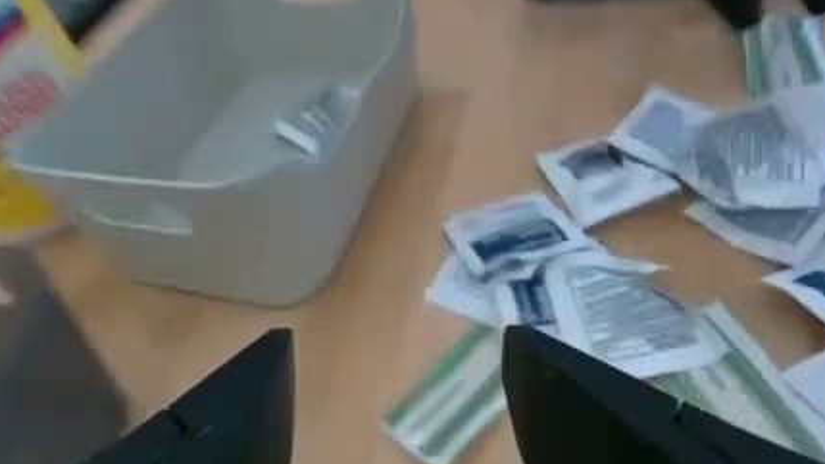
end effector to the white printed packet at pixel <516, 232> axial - 156 millimetres
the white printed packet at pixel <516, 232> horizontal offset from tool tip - 67 millimetres to the right
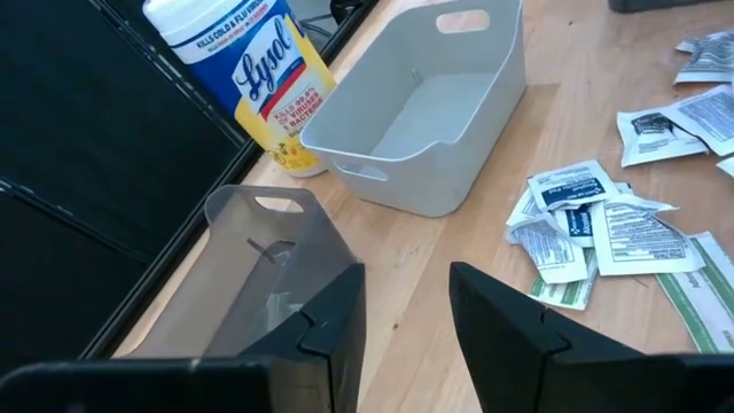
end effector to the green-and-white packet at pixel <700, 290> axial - 74 millimetres
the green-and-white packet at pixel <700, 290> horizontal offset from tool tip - 166 millimetres to the right
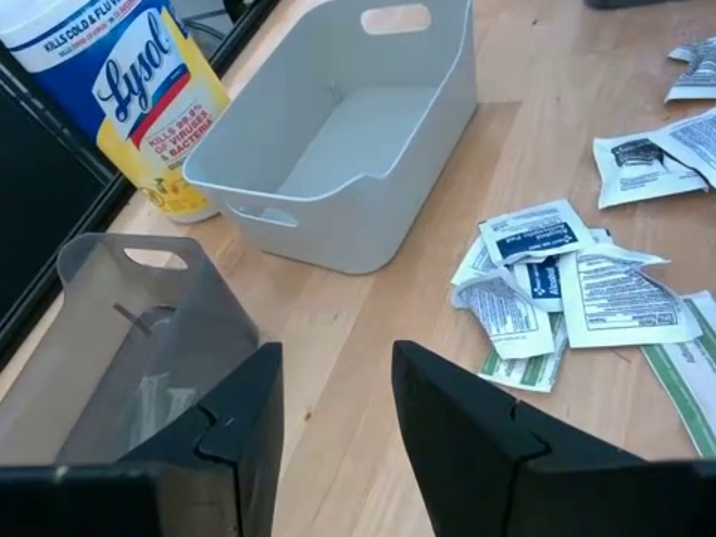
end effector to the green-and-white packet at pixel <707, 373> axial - 75 millimetres
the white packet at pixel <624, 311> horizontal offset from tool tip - 144 millimetres to the right
